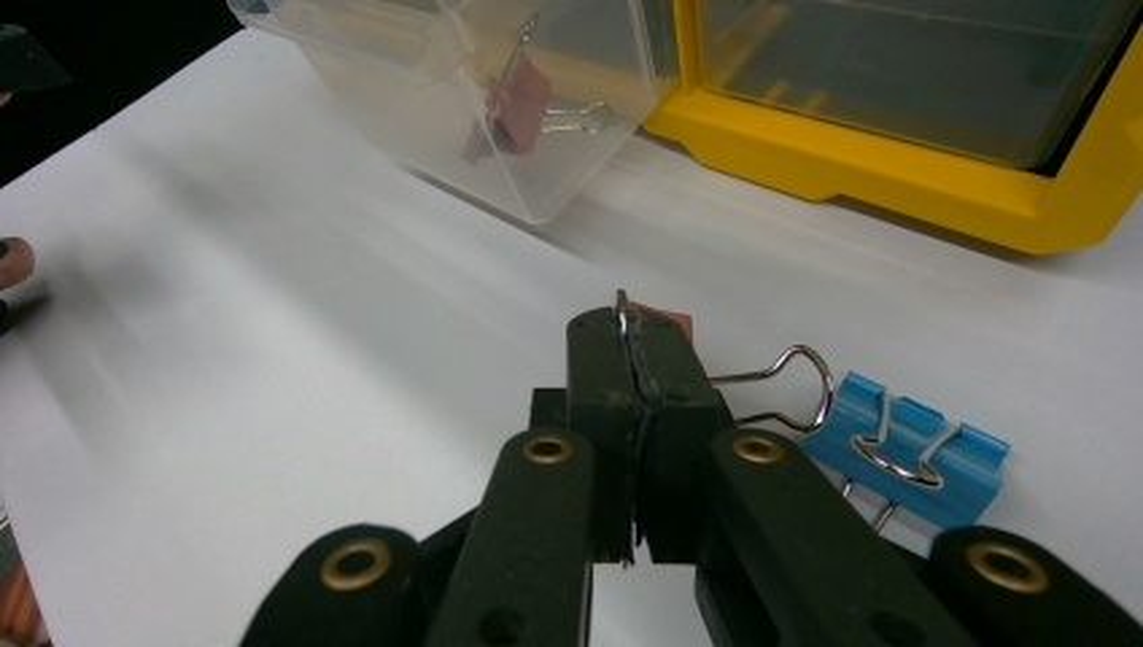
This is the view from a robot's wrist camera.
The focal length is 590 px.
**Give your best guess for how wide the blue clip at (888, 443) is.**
26 mm.

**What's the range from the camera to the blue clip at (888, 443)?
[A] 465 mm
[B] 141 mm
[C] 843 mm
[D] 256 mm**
B

